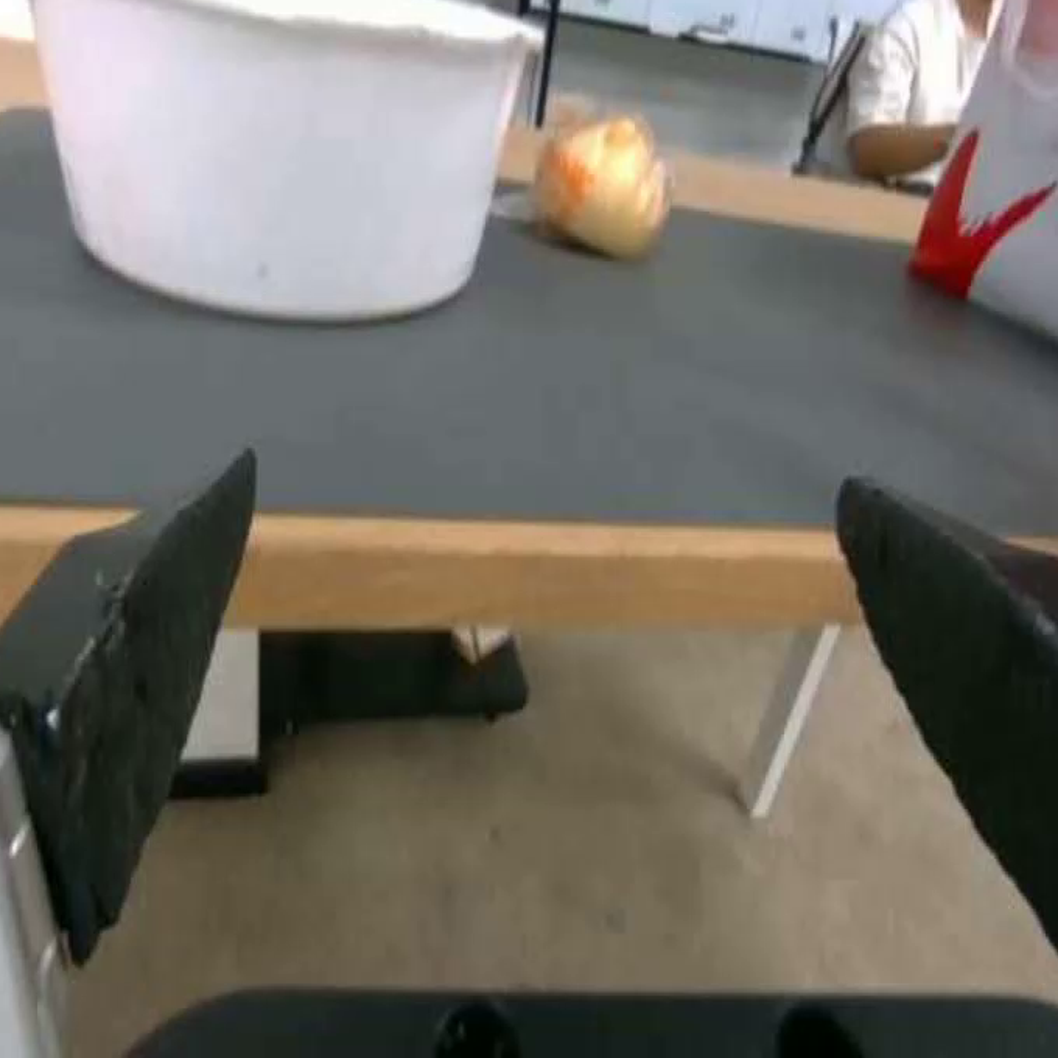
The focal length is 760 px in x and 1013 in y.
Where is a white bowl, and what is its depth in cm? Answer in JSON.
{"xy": [280, 129], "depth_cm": 28.0}
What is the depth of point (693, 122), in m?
3.185
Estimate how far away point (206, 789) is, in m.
1.107
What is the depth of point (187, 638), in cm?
10.6
